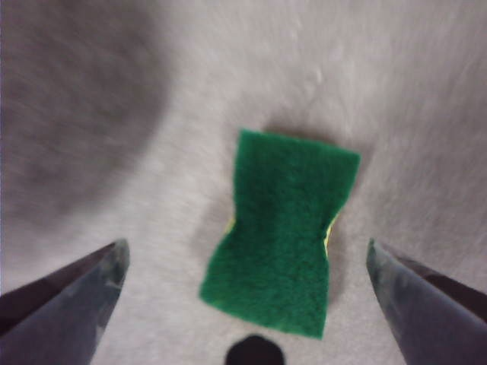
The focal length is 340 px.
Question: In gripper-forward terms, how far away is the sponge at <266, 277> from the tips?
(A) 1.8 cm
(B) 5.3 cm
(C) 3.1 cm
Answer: C

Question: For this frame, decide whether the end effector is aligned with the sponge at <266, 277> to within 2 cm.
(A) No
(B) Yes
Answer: A

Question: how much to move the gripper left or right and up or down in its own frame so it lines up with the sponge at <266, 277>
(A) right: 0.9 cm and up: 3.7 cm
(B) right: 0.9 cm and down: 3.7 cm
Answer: B

